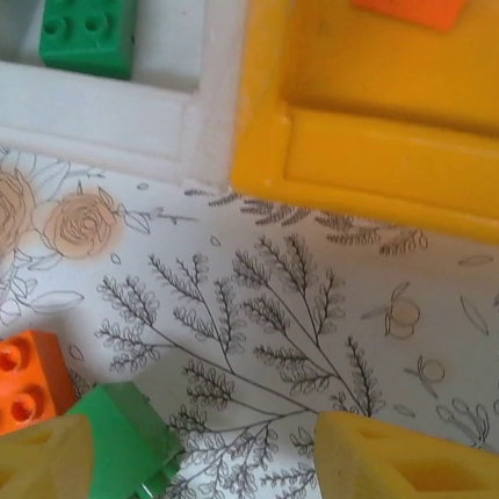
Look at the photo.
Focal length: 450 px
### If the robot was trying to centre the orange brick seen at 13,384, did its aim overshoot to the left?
no

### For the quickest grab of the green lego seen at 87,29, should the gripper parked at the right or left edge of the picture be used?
left

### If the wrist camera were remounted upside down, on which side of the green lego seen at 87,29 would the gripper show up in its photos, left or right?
left

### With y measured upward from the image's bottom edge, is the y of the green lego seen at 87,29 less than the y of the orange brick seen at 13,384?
no

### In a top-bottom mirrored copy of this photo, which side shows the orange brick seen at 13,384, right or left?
left

